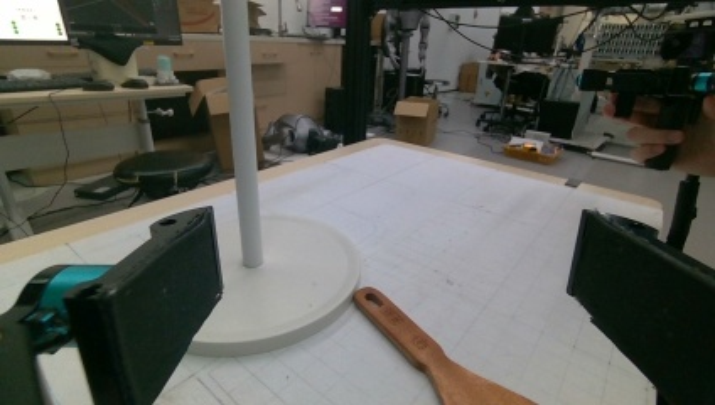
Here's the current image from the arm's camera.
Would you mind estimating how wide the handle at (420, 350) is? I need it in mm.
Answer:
around 25 mm
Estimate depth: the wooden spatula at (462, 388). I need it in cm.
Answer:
around 23.7 cm
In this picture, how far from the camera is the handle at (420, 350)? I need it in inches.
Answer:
around 10.4 in
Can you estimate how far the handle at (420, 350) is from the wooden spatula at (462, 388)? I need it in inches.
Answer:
around 1.5 in
